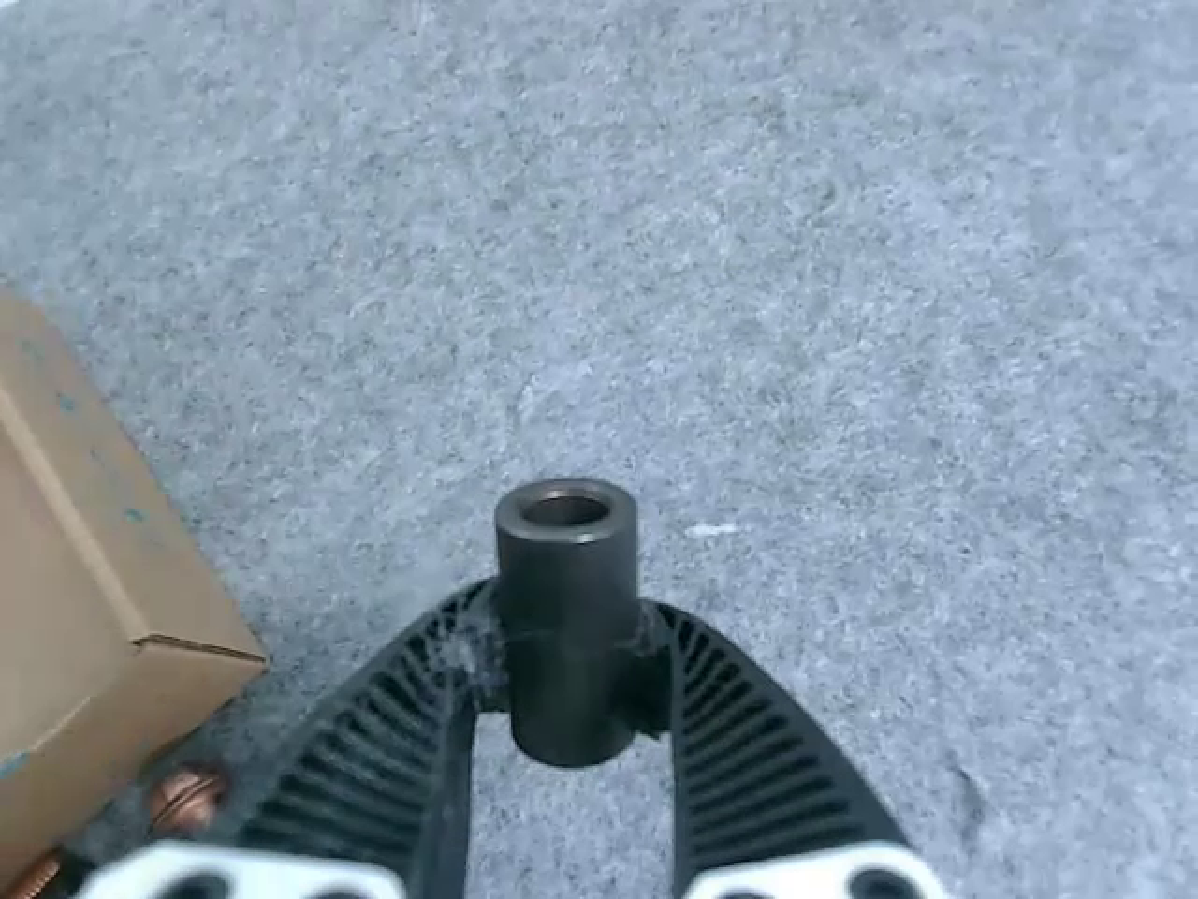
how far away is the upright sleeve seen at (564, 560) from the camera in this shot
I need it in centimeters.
10.5 cm

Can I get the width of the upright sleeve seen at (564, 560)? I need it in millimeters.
18 mm

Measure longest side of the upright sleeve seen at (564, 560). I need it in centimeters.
4.0 cm

